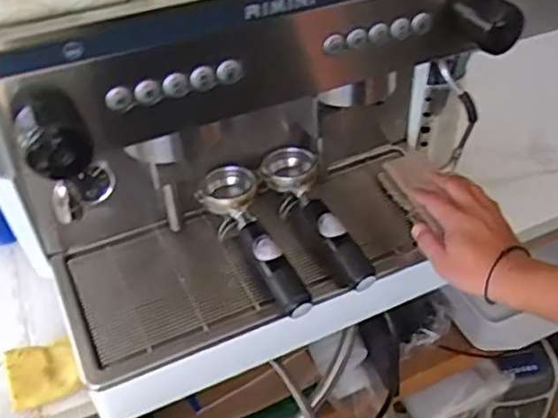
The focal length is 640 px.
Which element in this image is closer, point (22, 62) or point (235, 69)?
point (22, 62)

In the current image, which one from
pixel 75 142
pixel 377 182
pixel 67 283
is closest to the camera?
pixel 75 142

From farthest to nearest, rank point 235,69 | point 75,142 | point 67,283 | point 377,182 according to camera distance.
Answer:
point 377,182 → point 67,283 → point 235,69 → point 75,142

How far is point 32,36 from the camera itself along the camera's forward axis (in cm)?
47.8

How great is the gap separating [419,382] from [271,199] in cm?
56.8

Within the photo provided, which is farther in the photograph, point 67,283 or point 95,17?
point 67,283

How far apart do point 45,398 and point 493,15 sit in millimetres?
631

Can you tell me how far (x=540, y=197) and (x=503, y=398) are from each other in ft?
1.662

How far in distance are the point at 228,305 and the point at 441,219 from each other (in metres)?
0.256

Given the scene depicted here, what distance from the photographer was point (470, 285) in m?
0.652

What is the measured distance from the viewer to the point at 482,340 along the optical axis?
1197mm

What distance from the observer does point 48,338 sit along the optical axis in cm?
82.8

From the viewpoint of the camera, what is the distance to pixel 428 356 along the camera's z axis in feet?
3.949

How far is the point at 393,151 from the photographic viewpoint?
0.899m

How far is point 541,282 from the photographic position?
58.9 centimetres

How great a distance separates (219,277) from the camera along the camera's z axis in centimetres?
80.7

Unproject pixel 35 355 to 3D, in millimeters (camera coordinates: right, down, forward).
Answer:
(-287, 174, 777)

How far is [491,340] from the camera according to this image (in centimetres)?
119.8

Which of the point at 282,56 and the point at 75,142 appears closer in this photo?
the point at 75,142

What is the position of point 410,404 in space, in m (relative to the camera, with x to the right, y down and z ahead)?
(0.250, 0.372, 1.210)

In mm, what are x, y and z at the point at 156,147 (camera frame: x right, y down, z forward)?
(-112, -57, 602)

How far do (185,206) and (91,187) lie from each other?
0.121m

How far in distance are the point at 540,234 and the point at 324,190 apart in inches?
14.24
